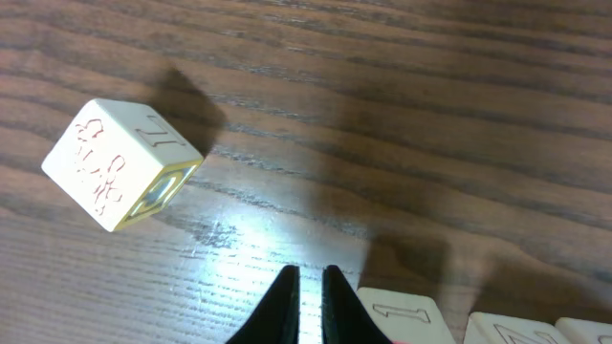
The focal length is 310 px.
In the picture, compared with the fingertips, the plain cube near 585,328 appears lower.
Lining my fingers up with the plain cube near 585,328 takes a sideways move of 9.7 centimetres right.
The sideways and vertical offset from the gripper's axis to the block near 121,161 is 5.4 centimetres left and 3.5 centimetres up.
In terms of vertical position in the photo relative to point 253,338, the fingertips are further up.
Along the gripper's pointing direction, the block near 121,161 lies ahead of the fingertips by 1.3 centimetres.
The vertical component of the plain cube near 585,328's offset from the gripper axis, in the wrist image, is 2.3 centimetres down.
